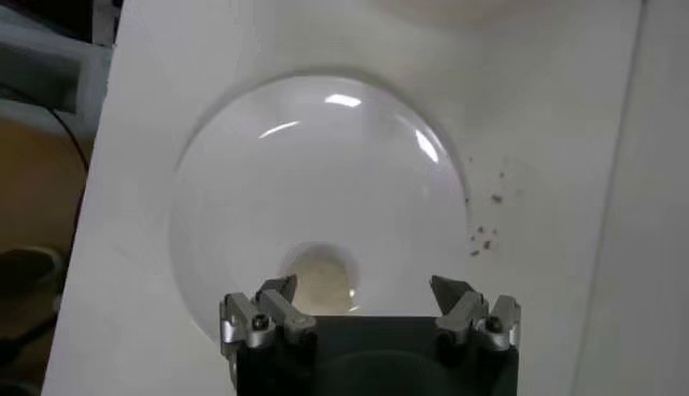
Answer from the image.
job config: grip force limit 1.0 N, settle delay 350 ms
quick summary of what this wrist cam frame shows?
A black and silver gripper is over a shiny white plate with a small round beige item on it, on a white surface with a few dark crumbs to the right.
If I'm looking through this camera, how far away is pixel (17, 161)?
Around 930 mm.
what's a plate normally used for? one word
Eating
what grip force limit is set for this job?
The grip force limit is set to 1.0 N.
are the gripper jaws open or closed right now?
open
